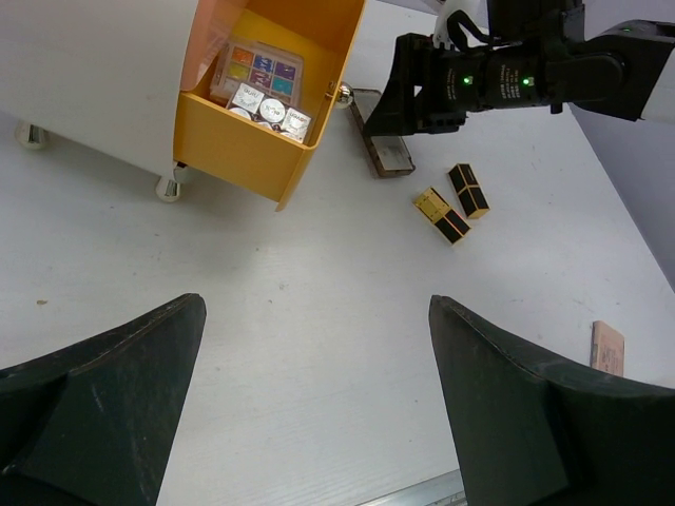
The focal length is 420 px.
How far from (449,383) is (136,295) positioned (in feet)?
1.003

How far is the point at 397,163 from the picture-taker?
1.681 feet

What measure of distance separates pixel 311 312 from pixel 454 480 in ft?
0.688

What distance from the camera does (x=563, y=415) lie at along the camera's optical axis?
0.208 ft

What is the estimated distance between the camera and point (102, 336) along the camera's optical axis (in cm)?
10.2

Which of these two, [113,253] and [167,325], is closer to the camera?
[167,325]

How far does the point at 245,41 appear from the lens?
363 millimetres

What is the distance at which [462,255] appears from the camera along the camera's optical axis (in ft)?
1.697

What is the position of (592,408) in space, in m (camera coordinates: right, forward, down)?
(0.036, 0.056, 0.021)

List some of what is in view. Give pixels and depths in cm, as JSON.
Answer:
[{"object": "multicolour palette", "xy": [264, 74], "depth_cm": 35.4}, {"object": "open yellow drawer", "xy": [237, 158], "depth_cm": 28.5}]

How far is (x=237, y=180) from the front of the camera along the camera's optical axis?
30.6cm

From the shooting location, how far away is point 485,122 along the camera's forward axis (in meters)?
0.658

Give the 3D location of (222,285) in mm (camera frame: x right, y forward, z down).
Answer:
(-100, 387, 26)

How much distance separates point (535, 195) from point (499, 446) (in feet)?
2.037

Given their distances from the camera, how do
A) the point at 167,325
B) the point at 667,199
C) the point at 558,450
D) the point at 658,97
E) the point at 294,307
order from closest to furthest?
the point at 558,450 → the point at 167,325 → the point at 658,97 → the point at 294,307 → the point at 667,199

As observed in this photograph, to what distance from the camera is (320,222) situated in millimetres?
458

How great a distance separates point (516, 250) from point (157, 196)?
451mm

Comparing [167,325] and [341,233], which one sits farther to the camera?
[341,233]
